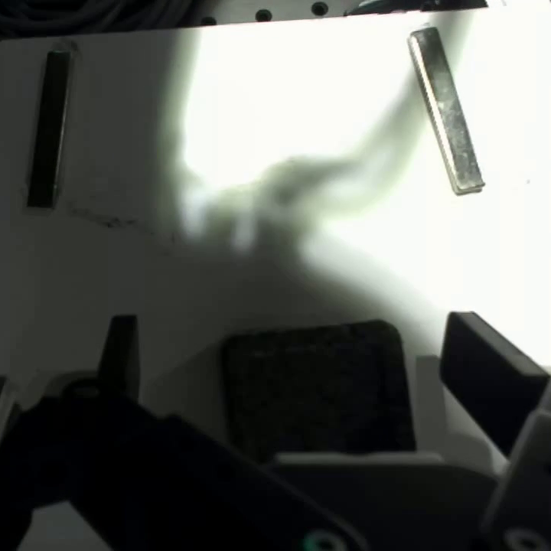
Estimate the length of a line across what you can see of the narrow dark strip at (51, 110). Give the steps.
Physical size ≈ 6.0 cm
Opposite edges: (40, 207), (58, 50)
Apparent size = √((58 − 40)² + (207 − 50)²) = 158 px
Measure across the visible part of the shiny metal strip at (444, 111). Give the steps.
Physical size ≈ 6.2 cm
Opposite edges: (419, 29), (470, 193)
Apparent size = √((470 − 419)² + (193 − 29)²) = 172 px
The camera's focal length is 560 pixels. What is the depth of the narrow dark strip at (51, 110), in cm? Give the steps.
Depth = focal length × physical size / apparent size = 560 × 6.0 / 158 = 21.3 cm
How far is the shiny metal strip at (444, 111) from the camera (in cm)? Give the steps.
Depth = focal length × physical size / apparent size = 560 × 6.2 / 172 = 20.2 cm
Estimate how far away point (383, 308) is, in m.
0.18
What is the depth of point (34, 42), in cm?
21.1
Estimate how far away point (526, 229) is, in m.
0.18
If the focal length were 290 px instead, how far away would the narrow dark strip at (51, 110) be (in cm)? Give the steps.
Depth = focal length × physical size / apparent size = 290 × 6.0 / 158 = 11.0 cm
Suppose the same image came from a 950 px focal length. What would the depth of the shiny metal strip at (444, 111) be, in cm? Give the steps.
Depth = focal length × physical size / apparent size = 950 × 6.2 / 172 = 34.2 cm
